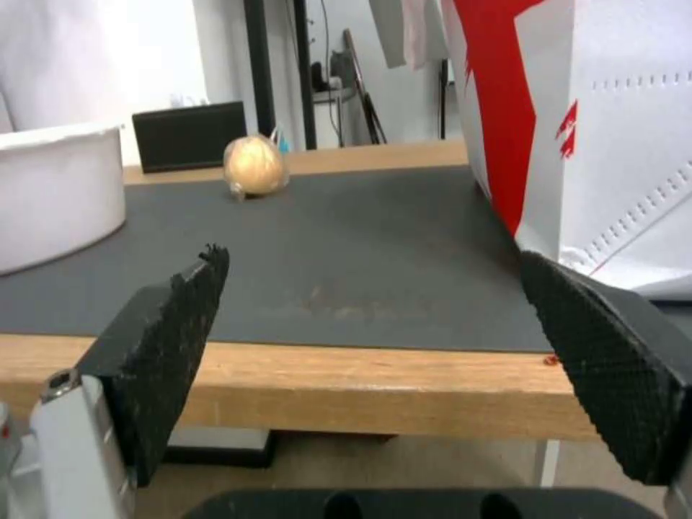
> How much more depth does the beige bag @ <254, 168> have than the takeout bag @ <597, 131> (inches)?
11.3 inches
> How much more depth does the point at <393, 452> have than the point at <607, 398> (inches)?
42.1 inches
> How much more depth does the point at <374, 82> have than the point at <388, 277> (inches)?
102.3 inches
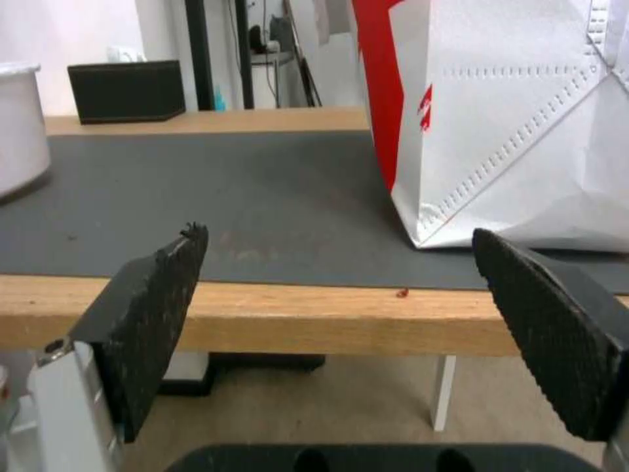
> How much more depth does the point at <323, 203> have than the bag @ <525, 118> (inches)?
5.1 inches
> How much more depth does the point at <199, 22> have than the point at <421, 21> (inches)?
27.4 inches
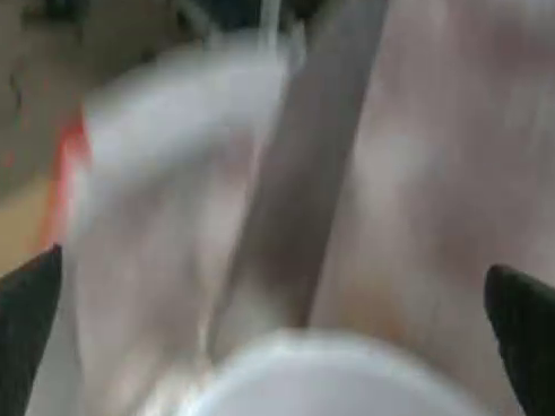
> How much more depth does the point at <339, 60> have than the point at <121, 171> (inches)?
3.3 inches
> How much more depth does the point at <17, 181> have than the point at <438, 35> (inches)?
64.0 inches
